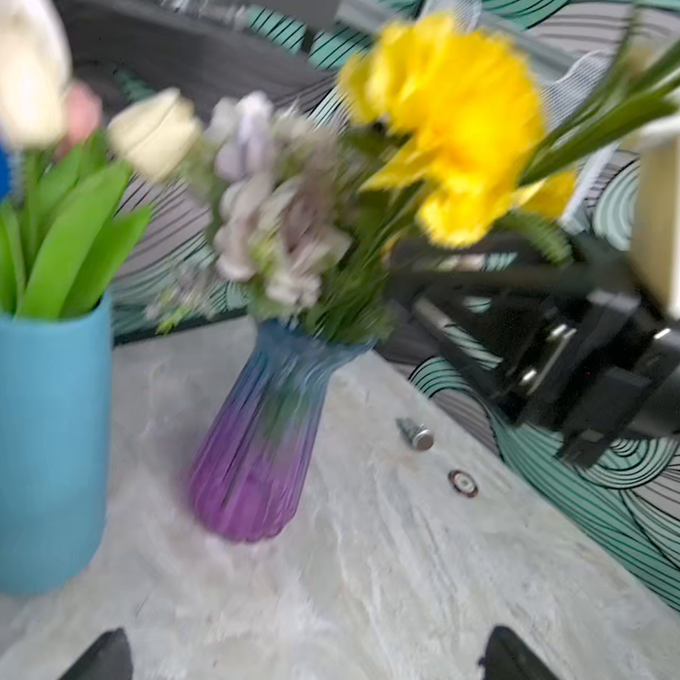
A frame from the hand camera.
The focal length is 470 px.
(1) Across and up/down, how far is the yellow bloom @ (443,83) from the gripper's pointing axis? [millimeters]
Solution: Right by 43 millimeters, up by 98 millimeters
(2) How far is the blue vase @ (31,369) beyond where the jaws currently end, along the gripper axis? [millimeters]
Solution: About 152 millimeters
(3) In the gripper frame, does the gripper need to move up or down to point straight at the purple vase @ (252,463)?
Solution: Down
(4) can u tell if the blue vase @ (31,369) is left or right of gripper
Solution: Left
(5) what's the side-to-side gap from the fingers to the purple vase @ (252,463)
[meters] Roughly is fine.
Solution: Left by 0.04 meters
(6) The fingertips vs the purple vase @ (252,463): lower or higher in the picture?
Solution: Lower
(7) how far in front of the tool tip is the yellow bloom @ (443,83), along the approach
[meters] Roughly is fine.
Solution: About 0.11 meters
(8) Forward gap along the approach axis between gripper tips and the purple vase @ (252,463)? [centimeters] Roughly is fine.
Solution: About 25 centimeters
